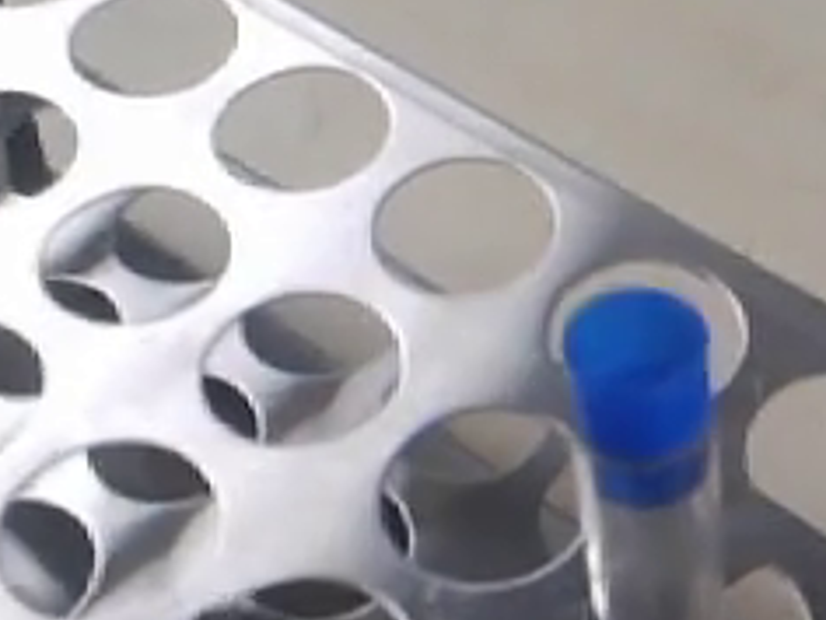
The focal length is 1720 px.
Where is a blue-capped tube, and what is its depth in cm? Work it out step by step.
Location: (638, 345)
Edges: (591, 520), (720, 511)
Span in the image = sqrt((720 - 591)^2 + (520 - 511)^2) = 129 px
Actual span ≈ 1.1 cm
Distance from the camera = focal length * actual span / span in the image = 1720 * 1.1 / 129 = 14.7 cm
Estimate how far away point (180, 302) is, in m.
0.195
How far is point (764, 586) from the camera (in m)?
0.167
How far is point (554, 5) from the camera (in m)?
0.357
